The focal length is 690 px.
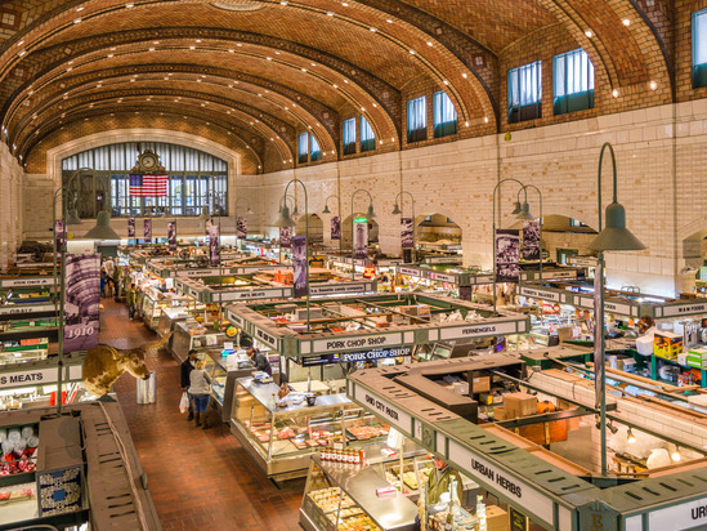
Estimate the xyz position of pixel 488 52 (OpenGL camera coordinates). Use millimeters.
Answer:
(4138, 6515, -20936)

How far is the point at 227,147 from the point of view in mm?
45896

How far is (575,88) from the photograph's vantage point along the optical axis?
1804 cm

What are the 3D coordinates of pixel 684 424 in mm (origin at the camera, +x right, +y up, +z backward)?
(2551, -1227, -5173)

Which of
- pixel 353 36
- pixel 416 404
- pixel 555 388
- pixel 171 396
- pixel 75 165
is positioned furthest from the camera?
pixel 75 165

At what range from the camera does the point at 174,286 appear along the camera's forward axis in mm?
21119

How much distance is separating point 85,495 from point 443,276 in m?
12.2

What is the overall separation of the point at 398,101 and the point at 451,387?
851 inches

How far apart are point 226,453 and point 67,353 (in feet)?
13.7

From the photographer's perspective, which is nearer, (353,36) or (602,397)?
(602,397)

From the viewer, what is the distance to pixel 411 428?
5.29 meters

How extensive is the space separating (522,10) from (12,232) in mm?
20091

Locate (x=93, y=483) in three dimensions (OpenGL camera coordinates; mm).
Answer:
(-1635, -1377, -4477)

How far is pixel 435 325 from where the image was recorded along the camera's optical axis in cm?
940

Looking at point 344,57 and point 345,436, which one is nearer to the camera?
point 345,436

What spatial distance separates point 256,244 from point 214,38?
1092 cm

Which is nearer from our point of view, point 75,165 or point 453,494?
point 453,494

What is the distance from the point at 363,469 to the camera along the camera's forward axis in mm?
7559

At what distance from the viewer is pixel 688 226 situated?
1491 cm

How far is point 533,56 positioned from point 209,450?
14.0 meters

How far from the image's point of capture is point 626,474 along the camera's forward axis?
13.6ft

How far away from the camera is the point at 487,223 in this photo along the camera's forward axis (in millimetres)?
21182

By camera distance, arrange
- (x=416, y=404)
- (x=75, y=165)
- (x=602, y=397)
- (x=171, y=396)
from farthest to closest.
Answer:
(x=75, y=165)
(x=171, y=396)
(x=416, y=404)
(x=602, y=397)
